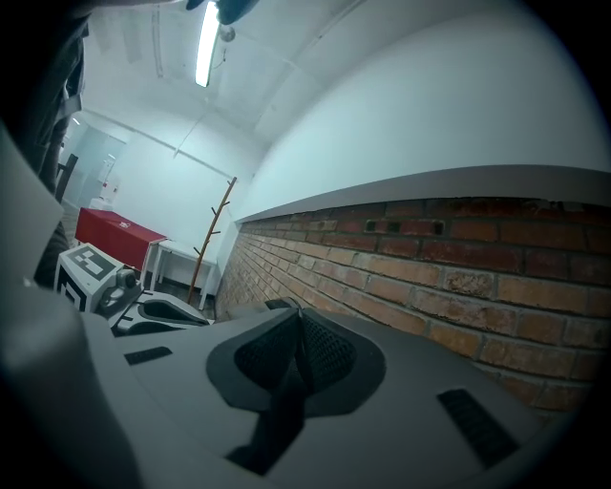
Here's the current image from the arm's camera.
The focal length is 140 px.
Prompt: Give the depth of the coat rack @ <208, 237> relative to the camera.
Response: The depth is 3.9 feet.

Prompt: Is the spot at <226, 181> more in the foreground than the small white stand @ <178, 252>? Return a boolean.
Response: False

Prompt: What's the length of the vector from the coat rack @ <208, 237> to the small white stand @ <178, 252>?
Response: About 2.7 feet, straight-line.

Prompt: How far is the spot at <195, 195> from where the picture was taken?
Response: 6.6 feet or so.

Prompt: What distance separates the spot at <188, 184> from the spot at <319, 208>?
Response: approx 8.1 feet

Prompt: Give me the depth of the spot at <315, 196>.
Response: Estimated at 1.7 feet.

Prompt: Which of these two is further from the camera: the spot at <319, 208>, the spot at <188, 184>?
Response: The farther one is the spot at <188, 184>.

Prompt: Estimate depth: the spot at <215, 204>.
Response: Close to 7.3 feet.

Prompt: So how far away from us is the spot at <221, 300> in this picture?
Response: Estimated at 5.6 feet.

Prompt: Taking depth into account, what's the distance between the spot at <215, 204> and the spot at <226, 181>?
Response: Around 1.5 feet.

